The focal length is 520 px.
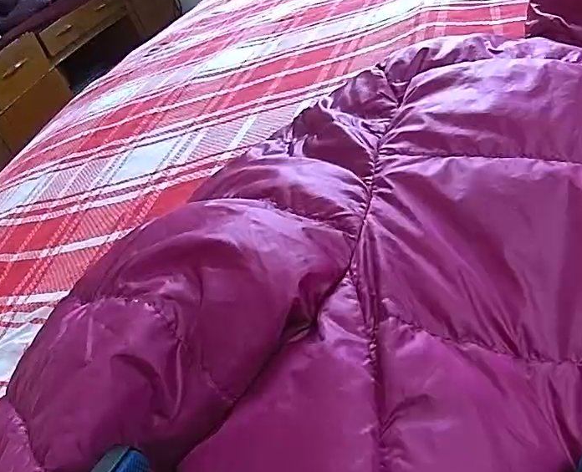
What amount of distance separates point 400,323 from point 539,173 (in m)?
0.065

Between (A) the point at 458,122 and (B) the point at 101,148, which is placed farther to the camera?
(B) the point at 101,148

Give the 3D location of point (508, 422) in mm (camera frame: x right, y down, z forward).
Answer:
(43, 37, 91)

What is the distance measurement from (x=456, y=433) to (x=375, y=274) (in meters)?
0.043

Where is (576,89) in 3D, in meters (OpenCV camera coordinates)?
(0.099, -0.055, 0.159)

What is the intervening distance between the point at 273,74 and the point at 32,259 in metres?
0.221

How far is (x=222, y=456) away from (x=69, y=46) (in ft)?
6.378

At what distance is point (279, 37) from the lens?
474mm

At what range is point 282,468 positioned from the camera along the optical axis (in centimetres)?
9.2

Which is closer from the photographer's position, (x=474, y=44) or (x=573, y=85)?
(x=573, y=85)

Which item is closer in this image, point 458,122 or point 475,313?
point 475,313

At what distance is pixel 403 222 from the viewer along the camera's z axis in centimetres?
13.0

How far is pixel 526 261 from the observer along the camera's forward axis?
0.374 feet

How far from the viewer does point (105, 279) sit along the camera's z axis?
14.2 centimetres

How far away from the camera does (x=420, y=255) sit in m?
0.121

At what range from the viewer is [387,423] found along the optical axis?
0.092 meters

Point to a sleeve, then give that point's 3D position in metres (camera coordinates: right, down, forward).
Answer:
(188, 294), at (-0.025, 0.014, 0.124)

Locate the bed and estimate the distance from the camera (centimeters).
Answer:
[89,160], 41.4 centimeters

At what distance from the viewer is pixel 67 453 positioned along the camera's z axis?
4.03 inches
